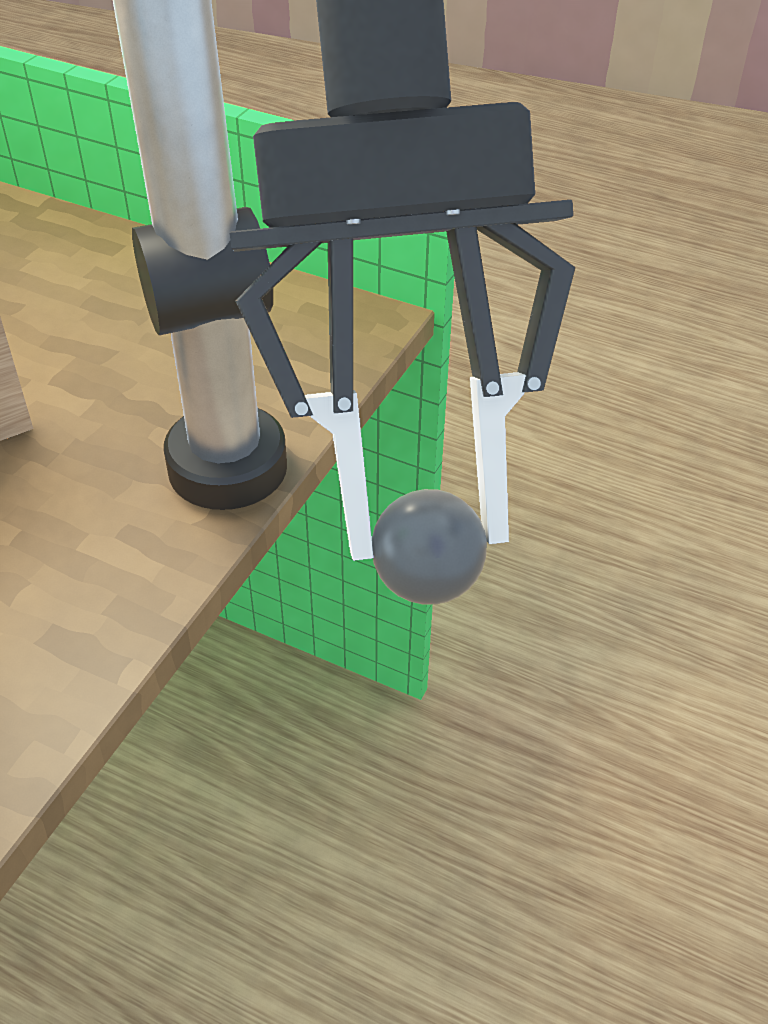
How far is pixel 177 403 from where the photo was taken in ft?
3.113

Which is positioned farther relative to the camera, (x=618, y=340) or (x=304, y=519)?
(x=618, y=340)

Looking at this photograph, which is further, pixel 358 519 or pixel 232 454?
pixel 232 454

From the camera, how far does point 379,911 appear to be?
130.1 centimetres

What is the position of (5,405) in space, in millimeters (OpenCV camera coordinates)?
(-307, -86, 890)

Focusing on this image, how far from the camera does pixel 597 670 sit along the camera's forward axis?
5.067ft

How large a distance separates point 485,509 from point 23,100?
0.910 meters

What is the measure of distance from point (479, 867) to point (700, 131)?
197.7 centimetres

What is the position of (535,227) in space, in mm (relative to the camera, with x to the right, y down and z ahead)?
(322, -605, 2336)

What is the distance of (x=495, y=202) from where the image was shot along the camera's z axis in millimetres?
372

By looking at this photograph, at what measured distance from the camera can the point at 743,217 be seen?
93.39 inches

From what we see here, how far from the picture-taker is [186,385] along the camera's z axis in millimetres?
801

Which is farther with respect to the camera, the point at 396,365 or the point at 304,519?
the point at 304,519

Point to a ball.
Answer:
(429, 547)

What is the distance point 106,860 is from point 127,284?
0.707m

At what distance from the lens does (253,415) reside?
837 millimetres

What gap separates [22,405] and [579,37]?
7.446 ft

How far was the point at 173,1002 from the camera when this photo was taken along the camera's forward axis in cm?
122.7
